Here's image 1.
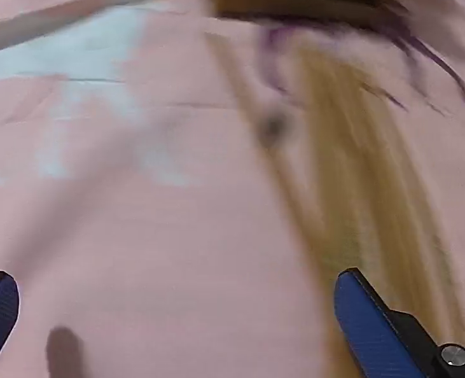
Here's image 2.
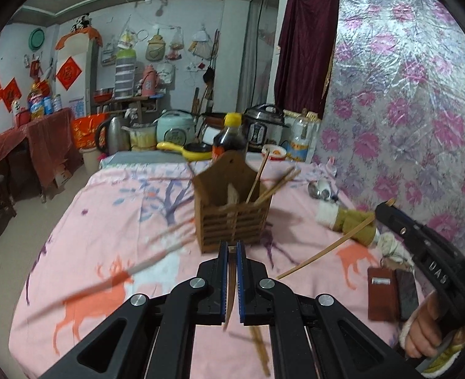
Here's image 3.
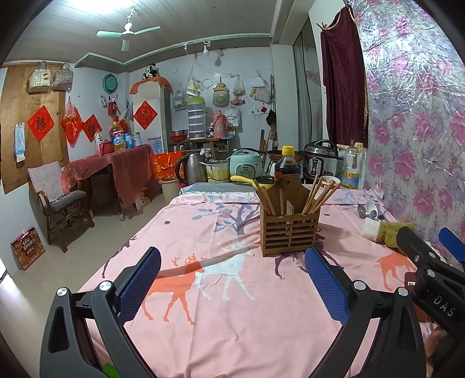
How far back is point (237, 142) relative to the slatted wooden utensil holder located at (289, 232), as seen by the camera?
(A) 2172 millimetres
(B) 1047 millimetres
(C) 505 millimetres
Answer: (A)
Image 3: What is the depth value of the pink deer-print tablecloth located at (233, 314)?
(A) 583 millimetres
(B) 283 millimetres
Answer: (B)
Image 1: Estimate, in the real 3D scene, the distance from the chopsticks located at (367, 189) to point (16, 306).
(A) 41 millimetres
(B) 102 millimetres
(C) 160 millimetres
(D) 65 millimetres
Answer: (C)
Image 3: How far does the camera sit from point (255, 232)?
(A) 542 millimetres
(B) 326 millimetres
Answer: (A)
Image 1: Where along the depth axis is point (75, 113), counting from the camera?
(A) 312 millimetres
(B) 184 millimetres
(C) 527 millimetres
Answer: (B)
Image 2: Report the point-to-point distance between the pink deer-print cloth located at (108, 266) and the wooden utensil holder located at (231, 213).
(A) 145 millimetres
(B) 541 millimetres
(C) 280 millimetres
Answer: (C)
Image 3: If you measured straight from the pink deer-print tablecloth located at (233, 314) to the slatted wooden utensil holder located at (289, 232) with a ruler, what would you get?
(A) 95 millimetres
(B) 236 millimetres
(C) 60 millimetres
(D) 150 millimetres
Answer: (B)
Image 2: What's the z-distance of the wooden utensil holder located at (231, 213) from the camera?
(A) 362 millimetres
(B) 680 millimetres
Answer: (A)
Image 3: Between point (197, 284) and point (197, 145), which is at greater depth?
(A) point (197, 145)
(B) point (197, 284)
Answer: (A)
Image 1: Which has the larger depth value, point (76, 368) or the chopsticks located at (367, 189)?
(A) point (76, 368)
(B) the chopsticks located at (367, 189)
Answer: (B)
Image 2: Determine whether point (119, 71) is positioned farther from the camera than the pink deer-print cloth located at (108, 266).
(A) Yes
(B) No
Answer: (A)
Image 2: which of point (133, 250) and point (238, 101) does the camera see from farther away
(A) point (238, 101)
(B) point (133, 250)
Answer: (A)
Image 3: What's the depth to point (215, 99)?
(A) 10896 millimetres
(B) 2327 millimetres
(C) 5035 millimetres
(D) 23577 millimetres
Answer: (B)
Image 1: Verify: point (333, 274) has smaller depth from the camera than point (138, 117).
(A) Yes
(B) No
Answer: (A)
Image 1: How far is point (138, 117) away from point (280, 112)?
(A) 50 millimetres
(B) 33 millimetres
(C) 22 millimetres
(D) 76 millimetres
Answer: (D)
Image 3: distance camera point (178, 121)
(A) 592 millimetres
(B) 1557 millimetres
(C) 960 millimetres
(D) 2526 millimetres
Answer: (D)
